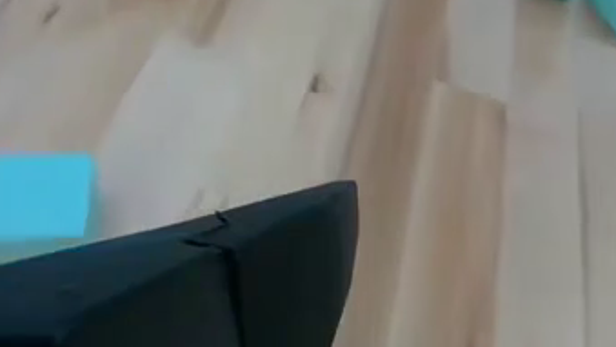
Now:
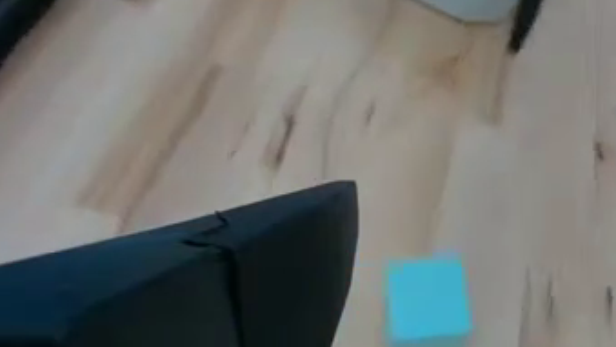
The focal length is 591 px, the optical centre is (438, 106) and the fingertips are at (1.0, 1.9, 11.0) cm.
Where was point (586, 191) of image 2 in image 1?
[289, 121]
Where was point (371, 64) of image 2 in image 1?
out of view
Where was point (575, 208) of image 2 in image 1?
[273, 135]
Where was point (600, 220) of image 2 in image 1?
[303, 151]
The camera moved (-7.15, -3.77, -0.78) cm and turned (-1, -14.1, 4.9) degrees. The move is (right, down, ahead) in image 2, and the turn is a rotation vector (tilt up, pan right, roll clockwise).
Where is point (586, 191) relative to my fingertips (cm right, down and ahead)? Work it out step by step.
Match in image 1: (289, 121)
Lens distortion: small
Without the rotation = (289, 121) rotated by (1, 14.1, -4.9) degrees = (439, 117)
Shift in x = 439 − 586 = -147 px
Pixels from centre = 439 − 438 = 1 px
Depth = (focal length × move right − pixels from centre × move ahead) / shift = (591 × (-7.15) − 1 × (-0.78)) / (-147) = (-4225.65 − (-0.78)) / (-147) = -4224.87 / (-147) = 28.7 cm
Right of the camera = (x − centre x) × depth / focal length = (586 − 438) × 28.7 / 591 = 7.2 cm
Down from the camera = (y − centre y) × depth / focal length = (191 − 106) × 28.7 / 591 = 4.1 cm
Offset = (right, down, depth) − fingertips = (7.2, 4.1, 28.7) − (1.0, 1.9, 11.0) = (6.2, 2.2, 17.7) cm
Would the fingertips close on that exact spot? no
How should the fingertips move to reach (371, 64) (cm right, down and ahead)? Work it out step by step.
Match in image 1: out of view, so can't triangulate
Depth ≈ 31.7 cm
Right of the camera = (x − centre x) × depth / focal length = (371 − 438) × 31.7 / 591 = -3.6 cm
Down from the camera = (y − centre y) × depth / focal length = (64 − 106) × 31.7 / 591 = -2.3 cm
Offset = (right, down, depth) − fingertips = (-3.6, -2.3, 31.7) − (1.0, 1.9, 11.0) = (-4.6, -4.2, 20.7) cm
Would the fingertips close on that exact spot? no
